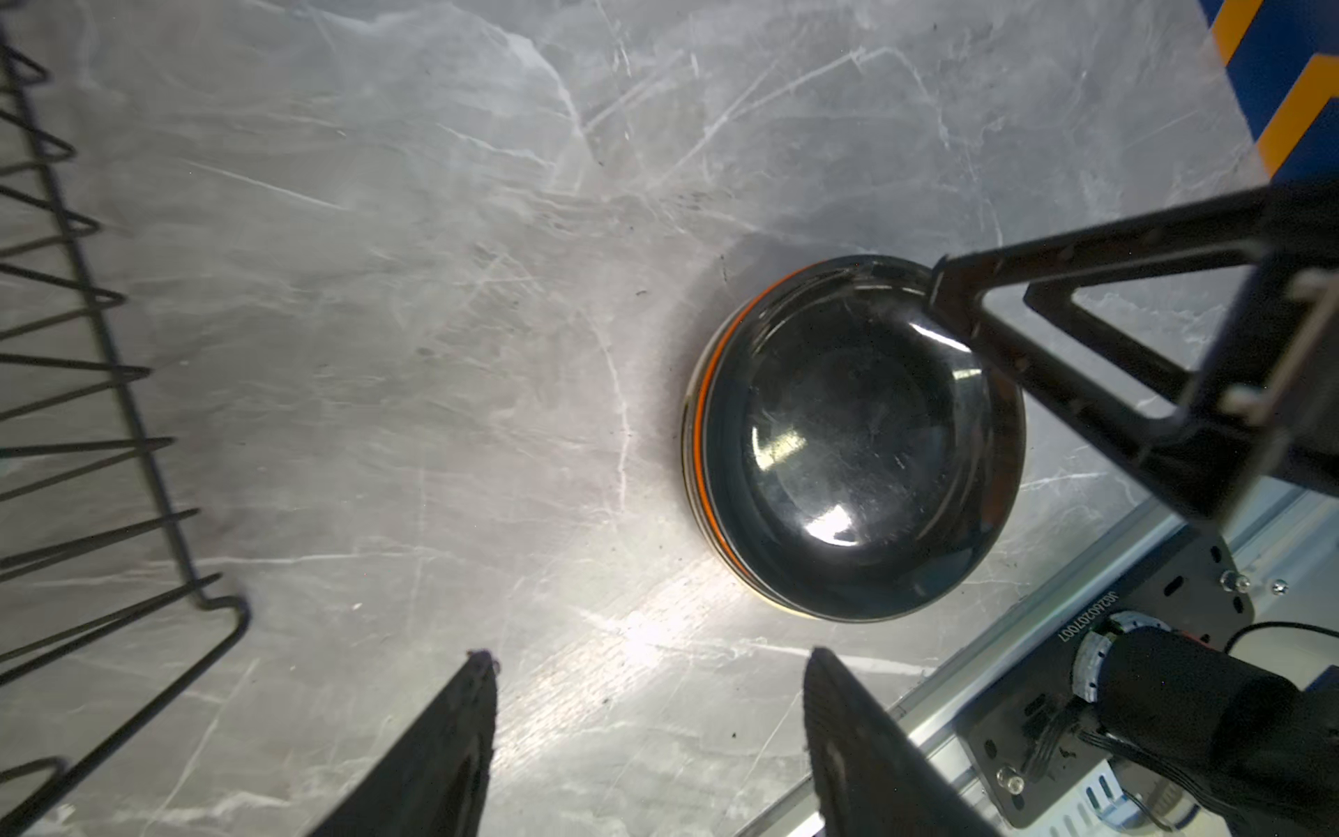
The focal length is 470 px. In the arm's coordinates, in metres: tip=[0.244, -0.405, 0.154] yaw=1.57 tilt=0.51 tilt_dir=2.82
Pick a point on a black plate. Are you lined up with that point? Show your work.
Black plate: pixel (853, 428)
Where the gripper would land: (599, 526)
Gap right in the picture ≈ 0.116 m
Gap up in the picture ≈ 0.044 m
Picture right, in the arm's axes = (cos(yaw), sin(yaw)) = (cos(1.57), sin(1.57)) = (0.001, 1.000)
Picture up, in the arm's axes = (-sin(yaw), cos(yaw)) = (-1.000, 0.001)
Move = gap right × picture right + gap up × picture up = 0.116 × (0.001, 1.000) + 0.044 × (-1.000, 0.001) = (-0.044, 0.116) m
Target = tip + move = (0.244, -0.405) + (-0.044, 0.116) = (0.200, -0.289) m
Distance to move = √((-0.044)² + 0.116²) = 0.124 m
Lined up (within 0.02 m)? 0.124 ≥ 0.02, so no
